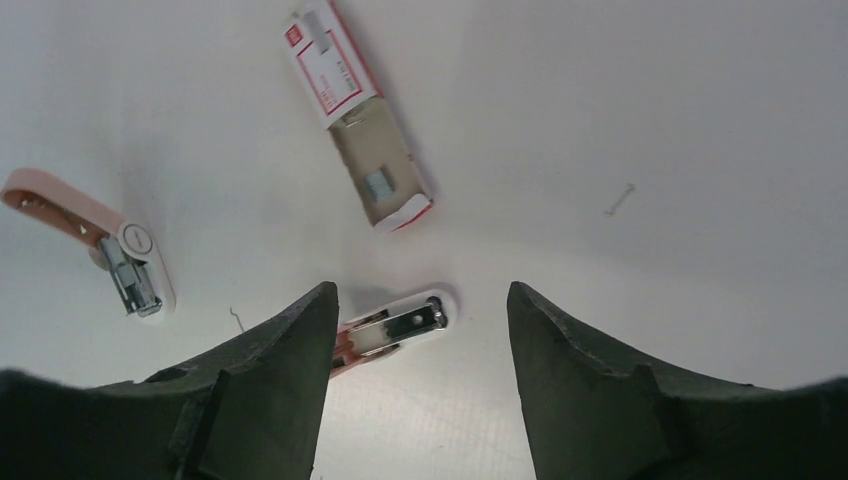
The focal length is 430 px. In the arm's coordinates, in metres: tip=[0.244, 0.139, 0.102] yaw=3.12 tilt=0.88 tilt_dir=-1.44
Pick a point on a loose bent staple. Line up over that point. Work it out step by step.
Loose bent staple: at (619, 200)
Spot straight below the gripper: (456, 266)
Gap right in the picture ≈ 0.089 m
Gap up in the picture ≈ 0.037 m
Picture right, in the arm's axes = (cos(yaw), sin(yaw)) = (cos(3.12), sin(3.12)) = (-1.000, 0.022)
Picture up, in the arm's axes = (-sin(yaw), cos(yaw)) = (-0.022, -1.000)
Move = gap right × picture right + gap up × picture up = 0.089 × (-1.000, 0.022) + 0.037 × (-0.022, -1.000) = (-0.090, -0.035) m
Target = tip + move = (0.244, 0.139) + (-0.090, -0.035) = (0.154, 0.104) m
Distance to move = √((-0.090)² + (-0.035)²) = 0.097 m
Lined up to begin with (within 0.02 m)? 0.097 ≥ 0.02, so no
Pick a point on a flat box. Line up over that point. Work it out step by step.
Flat box: at (355, 120)
Spot straight below the gripper: (456, 266)
Gap right in the picture ≈ -0.058 m
Gap up in the picture ≈ 0.086 m
Picture right, in the arm's axes = (cos(yaw), sin(yaw)) = (cos(3.12), sin(3.12)) = (-1.000, 0.022)
Picture up, in the arm's axes = (-sin(yaw), cos(yaw)) = (-0.022, -1.000)
Move = gap right × picture right + gap up × picture up = -0.058 × (-1.000, 0.022) + 0.086 × (-0.022, -1.000) = (0.056, -0.087) m
Target = tip + move = (0.244, 0.139) + (0.056, -0.087) = (0.300, 0.052) m
Distance to move = √(0.056² + (-0.087)²) = 0.103 m
Lined up to begin with (within 0.02 m)? 0.103 ≥ 0.02, so no
